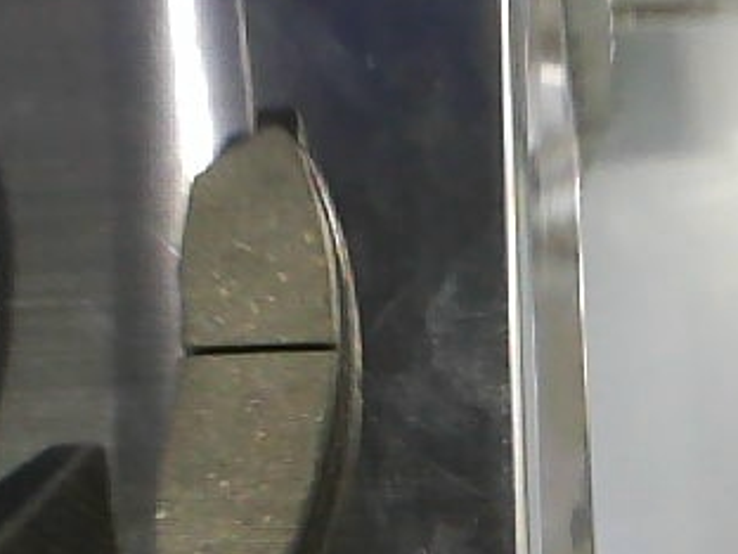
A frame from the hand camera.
Camera-to-point at (724, 408) range? (Unit: meters)
about 0.911 m

Judging by depth only, is the point at (327, 503) nearer to the viewer than the point at (43, 545)?
no

Check whether the point at (53, 517) lies at a greater depth than the point at (268, 200).
no

